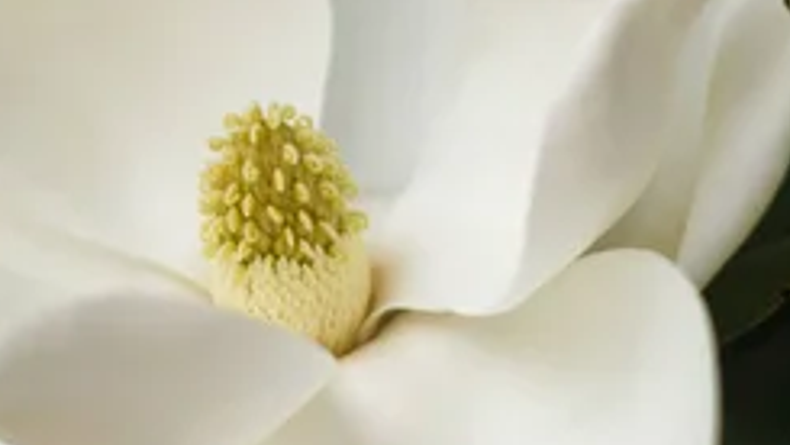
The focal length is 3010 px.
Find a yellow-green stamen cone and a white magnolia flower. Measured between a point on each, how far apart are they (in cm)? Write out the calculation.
Yellow-green stamen cone: at (285, 227), depth ~ 48.6 cm
White magnolia flower: at (253, 272), depth ~ 49.1 cm
Difference in the image plane ~ 0.9 cm
Depth difference = 49.1 - 48.6 = 0.5 cm
Total distance = sqrt(difference in the image plane**2 + depth difference**2) = sqrt(0.9**2 + 0.5**2) = 1.0 cm
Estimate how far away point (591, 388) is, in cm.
44.5
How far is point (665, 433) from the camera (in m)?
0.423
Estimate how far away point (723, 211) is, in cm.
44.6
